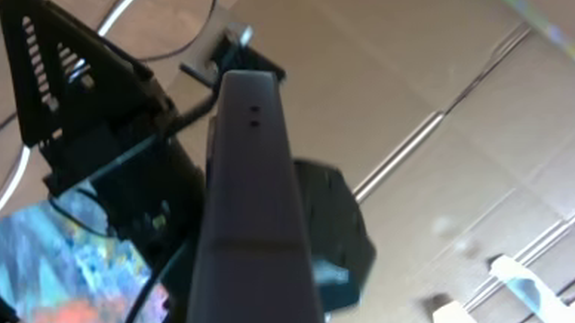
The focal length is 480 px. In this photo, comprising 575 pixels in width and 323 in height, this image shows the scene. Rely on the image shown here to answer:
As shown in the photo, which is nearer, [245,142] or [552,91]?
[245,142]

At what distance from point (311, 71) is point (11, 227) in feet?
2.596

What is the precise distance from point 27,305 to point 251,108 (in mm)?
1239

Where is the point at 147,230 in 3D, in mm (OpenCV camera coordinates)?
(-77, 38, 258)

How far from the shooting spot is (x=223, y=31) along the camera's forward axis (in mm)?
252

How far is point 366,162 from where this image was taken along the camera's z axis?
3.212 feet

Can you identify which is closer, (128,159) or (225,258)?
(225,258)

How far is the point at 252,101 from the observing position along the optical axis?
11.7 centimetres

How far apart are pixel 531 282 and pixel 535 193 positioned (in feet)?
0.571

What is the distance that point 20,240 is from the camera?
1.083 metres

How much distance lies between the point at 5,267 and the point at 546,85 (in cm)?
122.6

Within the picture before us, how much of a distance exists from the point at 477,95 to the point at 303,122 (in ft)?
1.056

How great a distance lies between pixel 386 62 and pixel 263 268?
35.88 inches

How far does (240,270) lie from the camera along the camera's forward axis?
0.234ft

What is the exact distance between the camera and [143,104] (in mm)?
233

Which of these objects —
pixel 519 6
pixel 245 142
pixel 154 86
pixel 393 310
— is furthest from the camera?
pixel 393 310

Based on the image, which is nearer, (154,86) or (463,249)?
(154,86)

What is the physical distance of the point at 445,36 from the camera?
925mm

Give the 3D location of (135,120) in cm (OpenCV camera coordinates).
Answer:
(-7.5, -2.0, 22.9)

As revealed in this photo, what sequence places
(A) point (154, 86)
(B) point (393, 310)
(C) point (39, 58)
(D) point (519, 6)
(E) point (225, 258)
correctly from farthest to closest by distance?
(B) point (393, 310)
(D) point (519, 6)
(A) point (154, 86)
(C) point (39, 58)
(E) point (225, 258)

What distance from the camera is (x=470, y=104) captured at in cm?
94.3

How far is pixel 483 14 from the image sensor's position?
913 millimetres

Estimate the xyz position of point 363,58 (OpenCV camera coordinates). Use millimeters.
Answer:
(142, -197, 943)
